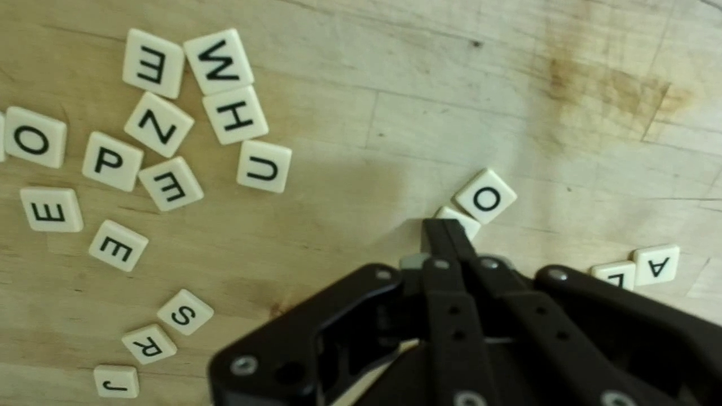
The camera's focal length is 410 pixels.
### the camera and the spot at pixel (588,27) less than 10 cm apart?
No.

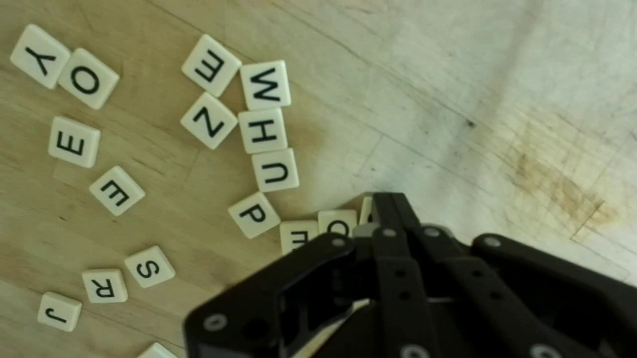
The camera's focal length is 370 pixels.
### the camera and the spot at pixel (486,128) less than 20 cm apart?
Yes.

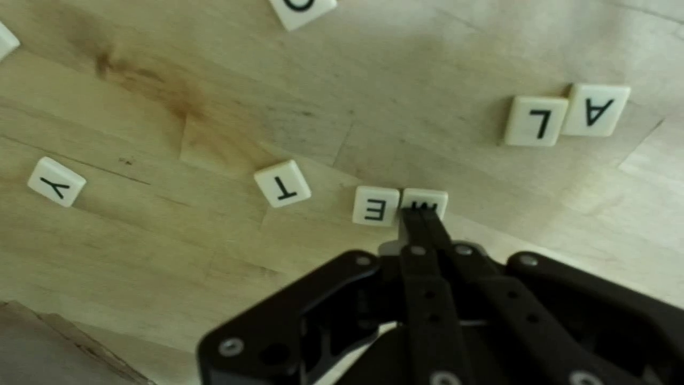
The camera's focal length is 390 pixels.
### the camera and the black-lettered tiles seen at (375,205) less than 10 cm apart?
No.

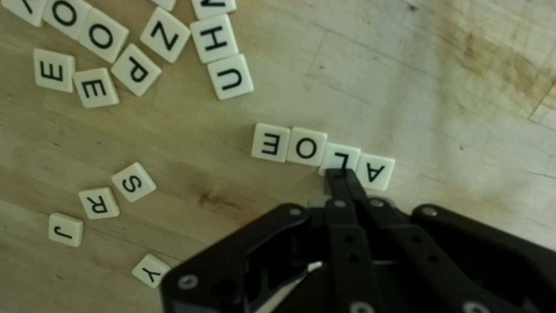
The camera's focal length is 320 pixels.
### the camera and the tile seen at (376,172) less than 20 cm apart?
Yes.

